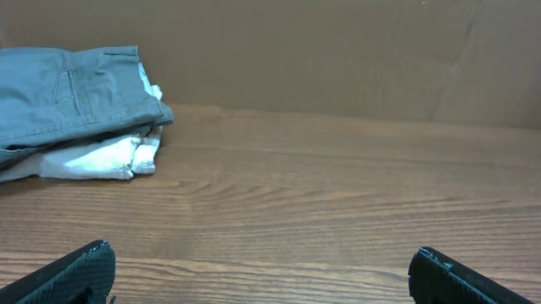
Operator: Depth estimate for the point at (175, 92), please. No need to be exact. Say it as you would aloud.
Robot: five hundred ninety-six millimetres
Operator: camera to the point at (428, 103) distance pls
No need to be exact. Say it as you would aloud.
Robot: six hundred twenty-four millimetres
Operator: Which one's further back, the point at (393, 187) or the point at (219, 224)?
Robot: the point at (393, 187)
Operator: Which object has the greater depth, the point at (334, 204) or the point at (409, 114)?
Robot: the point at (409, 114)
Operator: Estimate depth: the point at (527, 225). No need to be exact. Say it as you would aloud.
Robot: three hundred eighty-eight millimetres
